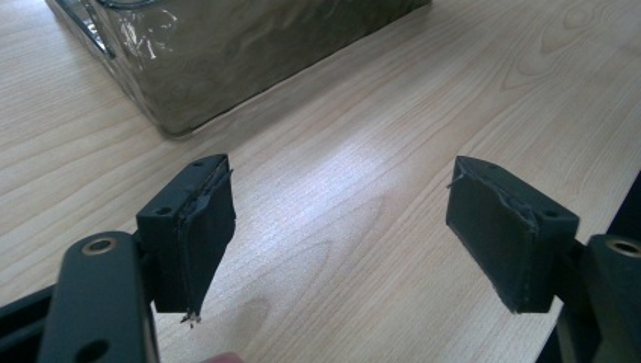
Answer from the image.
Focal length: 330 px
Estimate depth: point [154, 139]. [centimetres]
17.5cm
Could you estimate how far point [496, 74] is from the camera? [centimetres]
24.6cm
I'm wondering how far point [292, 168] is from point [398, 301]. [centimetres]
8.5cm
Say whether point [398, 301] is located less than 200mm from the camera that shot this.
Yes
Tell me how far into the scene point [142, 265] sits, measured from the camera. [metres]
0.071m
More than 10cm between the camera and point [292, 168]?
Yes
